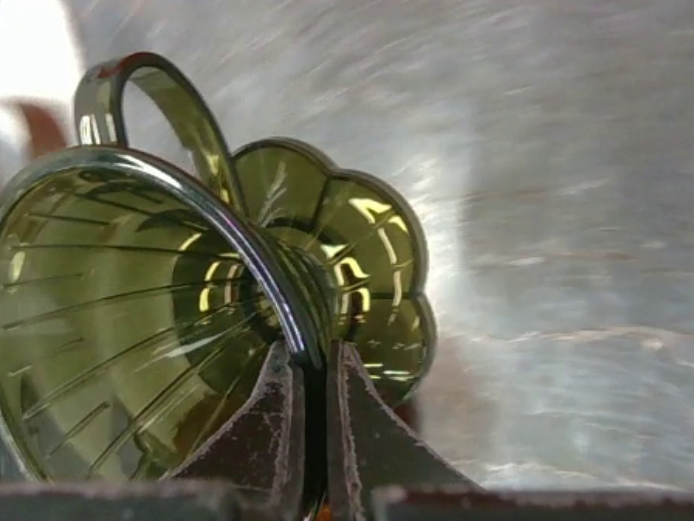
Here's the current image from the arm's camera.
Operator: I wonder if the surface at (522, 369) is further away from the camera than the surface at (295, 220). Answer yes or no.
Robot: yes
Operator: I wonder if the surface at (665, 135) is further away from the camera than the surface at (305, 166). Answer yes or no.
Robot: yes
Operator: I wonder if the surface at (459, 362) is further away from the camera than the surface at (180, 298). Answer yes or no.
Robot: yes
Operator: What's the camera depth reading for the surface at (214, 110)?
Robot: 39.7 centimetres
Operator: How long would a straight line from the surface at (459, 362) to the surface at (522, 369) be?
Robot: 3.2 centimetres
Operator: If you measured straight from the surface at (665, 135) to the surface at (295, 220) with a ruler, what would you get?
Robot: 19.3 centimetres
